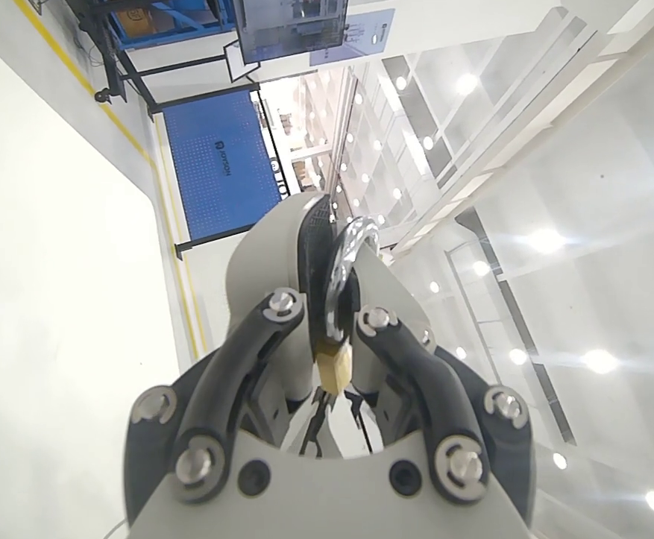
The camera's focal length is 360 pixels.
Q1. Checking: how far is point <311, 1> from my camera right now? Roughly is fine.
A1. 219 cm

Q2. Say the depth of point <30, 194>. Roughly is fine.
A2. 34 cm

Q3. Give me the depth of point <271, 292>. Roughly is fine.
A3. 10 cm

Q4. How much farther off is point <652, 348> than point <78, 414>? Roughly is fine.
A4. 384 cm

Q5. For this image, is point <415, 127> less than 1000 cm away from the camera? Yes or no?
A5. Yes

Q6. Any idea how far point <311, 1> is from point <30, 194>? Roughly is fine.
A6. 253 cm

